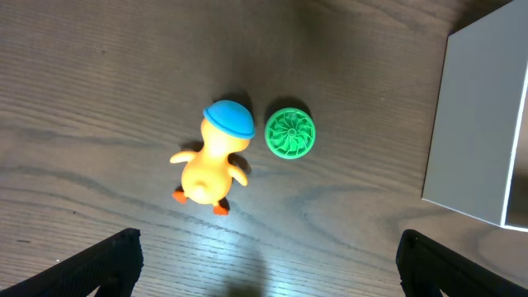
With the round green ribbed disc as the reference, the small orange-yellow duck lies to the left in the picture.
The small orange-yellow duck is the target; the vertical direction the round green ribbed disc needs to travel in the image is down.
